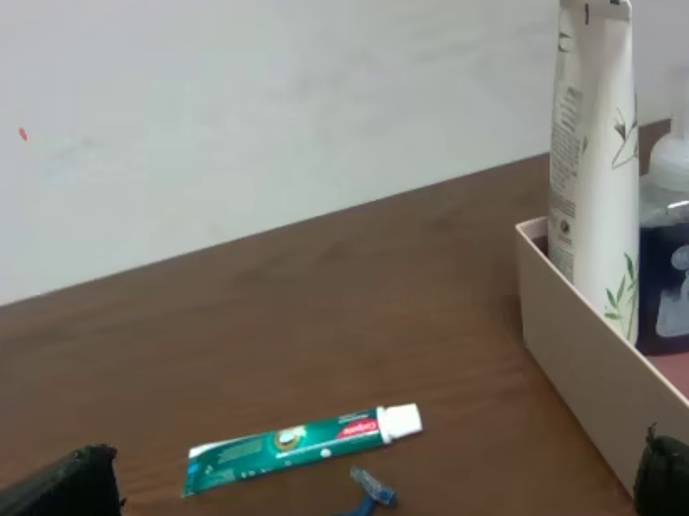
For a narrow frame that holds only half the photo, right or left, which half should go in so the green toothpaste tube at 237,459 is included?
left
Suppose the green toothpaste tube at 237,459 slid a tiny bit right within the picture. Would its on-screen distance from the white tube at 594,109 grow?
no
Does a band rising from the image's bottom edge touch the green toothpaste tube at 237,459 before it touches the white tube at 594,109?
yes
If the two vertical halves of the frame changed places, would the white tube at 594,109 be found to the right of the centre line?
no
